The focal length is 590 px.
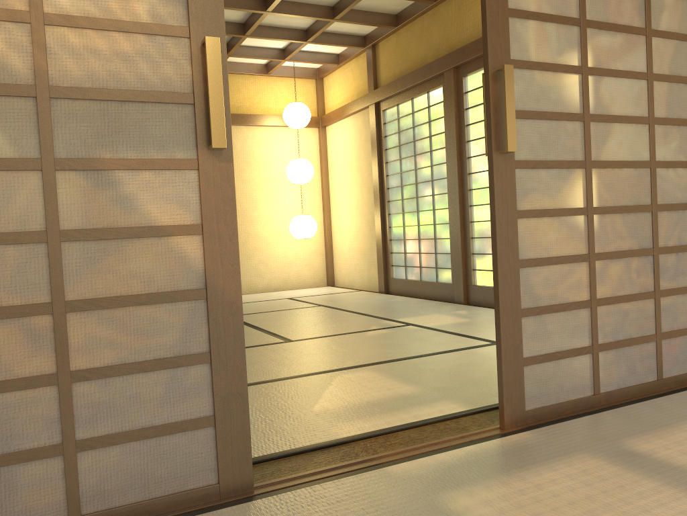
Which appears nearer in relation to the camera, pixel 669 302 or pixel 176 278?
pixel 176 278

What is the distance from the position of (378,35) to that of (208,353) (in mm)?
5804

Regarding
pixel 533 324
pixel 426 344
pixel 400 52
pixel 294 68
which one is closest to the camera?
pixel 533 324

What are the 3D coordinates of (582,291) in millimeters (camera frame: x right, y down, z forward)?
(925, 131, 2308)

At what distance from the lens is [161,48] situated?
161 cm

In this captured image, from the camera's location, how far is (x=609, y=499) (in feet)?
5.12

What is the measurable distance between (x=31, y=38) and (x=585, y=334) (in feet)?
6.85

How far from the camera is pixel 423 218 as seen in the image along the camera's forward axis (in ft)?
20.8

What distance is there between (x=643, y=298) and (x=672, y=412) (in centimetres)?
47

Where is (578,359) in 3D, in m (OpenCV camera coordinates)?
(0.91, 0.39, 2.31)

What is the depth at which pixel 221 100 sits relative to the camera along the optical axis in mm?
1628

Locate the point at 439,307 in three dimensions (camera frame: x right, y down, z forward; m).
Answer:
(0.88, 0.46, 5.50)

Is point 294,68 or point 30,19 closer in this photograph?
point 30,19

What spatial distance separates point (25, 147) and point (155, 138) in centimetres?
32

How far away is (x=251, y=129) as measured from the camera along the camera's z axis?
7.92 m

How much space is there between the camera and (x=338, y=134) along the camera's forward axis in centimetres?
797

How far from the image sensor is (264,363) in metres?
3.48

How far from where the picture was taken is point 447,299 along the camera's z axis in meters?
5.98

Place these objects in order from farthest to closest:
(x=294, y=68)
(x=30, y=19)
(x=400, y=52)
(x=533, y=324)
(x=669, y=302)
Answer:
(x=294, y=68) > (x=400, y=52) > (x=669, y=302) > (x=533, y=324) > (x=30, y=19)

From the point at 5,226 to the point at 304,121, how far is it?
20.7 ft

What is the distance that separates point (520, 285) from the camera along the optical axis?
2173 mm

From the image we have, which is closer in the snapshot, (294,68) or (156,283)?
(156,283)

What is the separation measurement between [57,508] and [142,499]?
0.21 m
